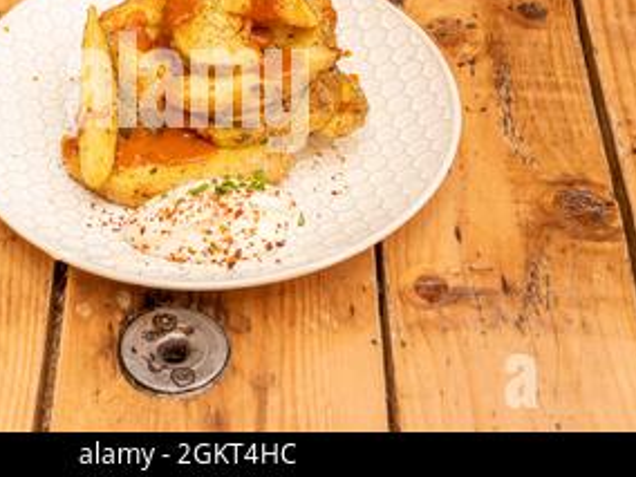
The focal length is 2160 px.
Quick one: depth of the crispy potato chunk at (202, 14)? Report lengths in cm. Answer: The crispy potato chunk at (202, 14) sits about 98.3 centimetres away.
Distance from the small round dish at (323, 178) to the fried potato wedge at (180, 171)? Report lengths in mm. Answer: Estimated: 70 millimetres.
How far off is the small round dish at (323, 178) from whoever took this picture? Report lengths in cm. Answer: Its depth is about 100.9 centimetres.
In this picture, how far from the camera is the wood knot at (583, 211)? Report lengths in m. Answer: It's about 1.024 metres away.
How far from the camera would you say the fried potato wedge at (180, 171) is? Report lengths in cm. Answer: Its depth is about 98.7 centimetres.
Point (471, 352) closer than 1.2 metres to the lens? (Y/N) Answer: Y.
